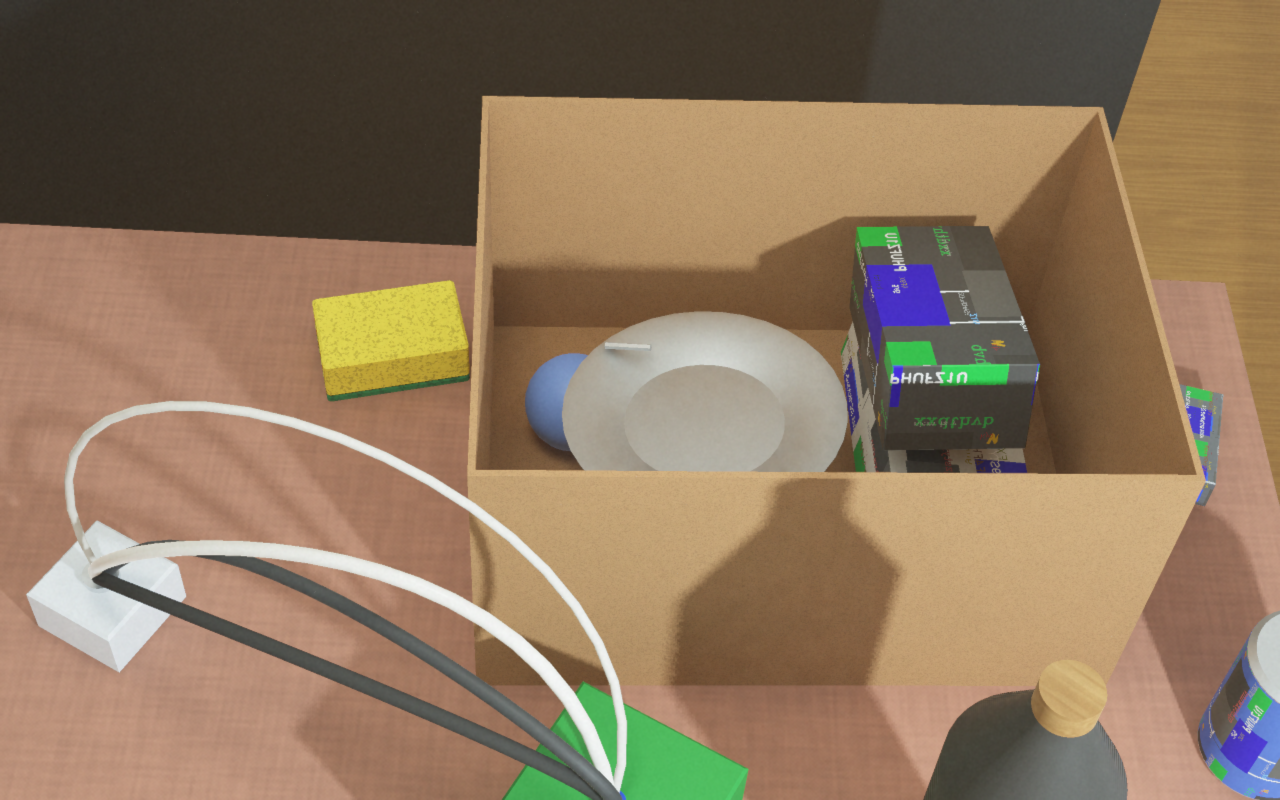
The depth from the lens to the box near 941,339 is 112 centimetres.
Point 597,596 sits 106 centimetres from the camera.
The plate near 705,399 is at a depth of 119 centimetres.
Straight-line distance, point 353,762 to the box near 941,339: 44 centimetres.
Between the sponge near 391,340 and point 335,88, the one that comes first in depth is the sponge near 391,340.
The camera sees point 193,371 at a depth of 129 centimetres.
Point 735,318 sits 122 centimetres from the camera.
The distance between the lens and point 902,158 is 120 centimetres.
